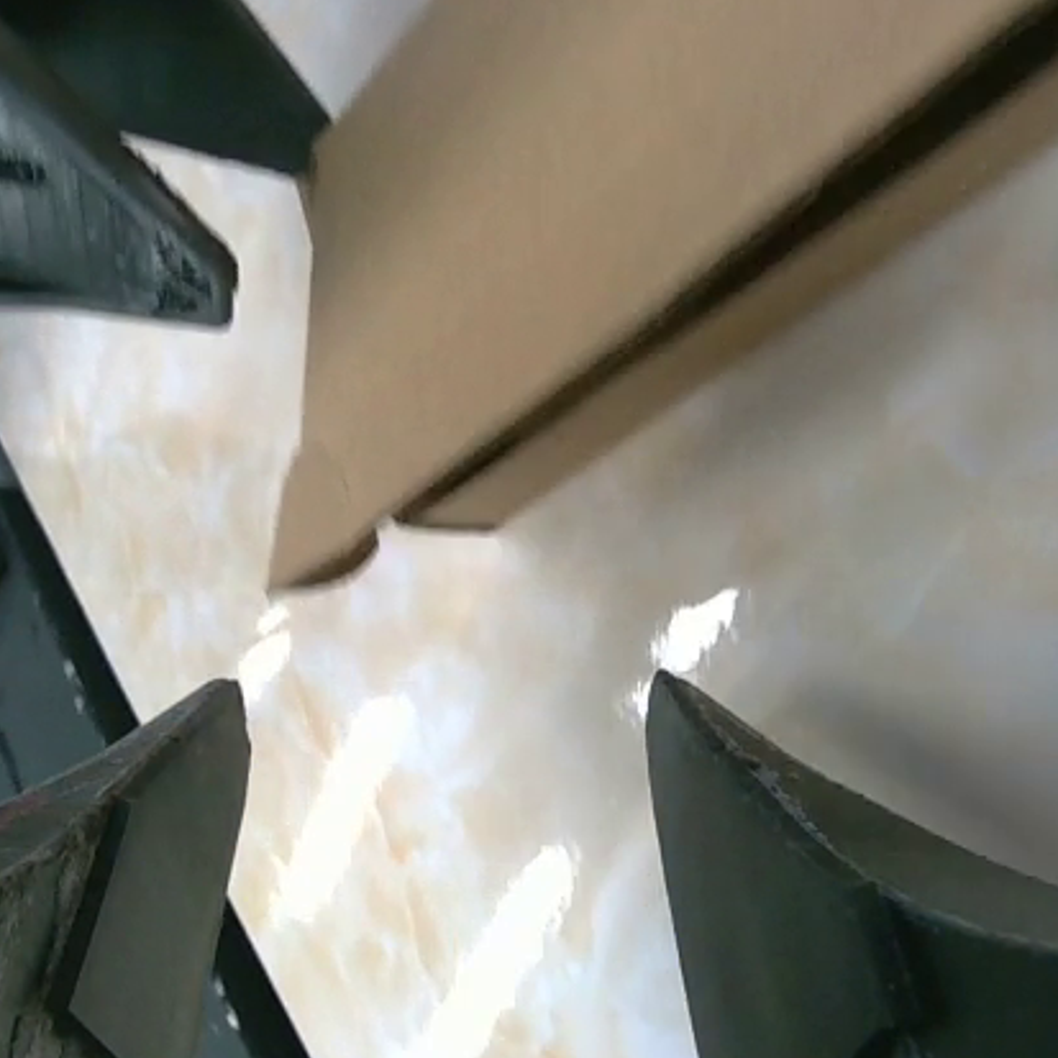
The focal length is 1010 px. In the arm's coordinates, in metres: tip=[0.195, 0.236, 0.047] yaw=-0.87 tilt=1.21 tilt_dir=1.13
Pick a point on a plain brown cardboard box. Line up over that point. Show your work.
Plain brown cardboard box: pixel (623, 154)
Where the gripper would land: (616, 704)
Offset right in the picture ≈ 0.041 m
Offset up in the picture ≈ 0.066 m
Picture right, in the arm's axes = (cos(yaw), sin(yaw)) = (cos(-0.87), sin(-0.87)) = (0.645, -0.764)
Picture up, in the arm's axes = (-sin(yaw), cos(yaw)) = (0.764, 0.645)
Move = offset right · picture right + offset up · picture up = 0.041 · (0.645, -0.764) + 0.066 · (0.764, 0.645) = (0.077, 0.011) m
Goal = tip + move = (0.195, 0.236) + (0.077, 0.011) = (0.272, 0.247) m
Length of the move = √(0.077² + 0.011²) = 0.078 m
Lined up before moving (within 0.02 m)? 0.078 ≥ 0.02, so no
